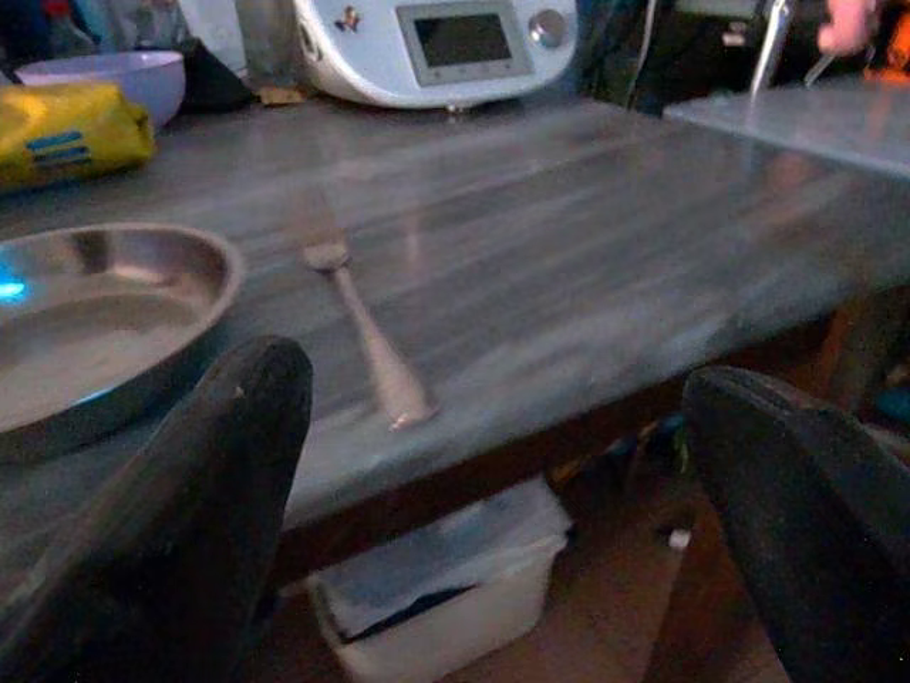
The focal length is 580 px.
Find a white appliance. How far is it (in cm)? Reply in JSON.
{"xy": [387, 53], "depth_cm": 54.4}
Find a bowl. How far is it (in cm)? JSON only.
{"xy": [162, 91], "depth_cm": 53.7}
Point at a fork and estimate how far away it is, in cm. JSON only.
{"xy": [405, 401], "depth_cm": 21.6}
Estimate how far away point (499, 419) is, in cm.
21.2
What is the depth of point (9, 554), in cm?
16.4
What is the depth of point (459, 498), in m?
0.22
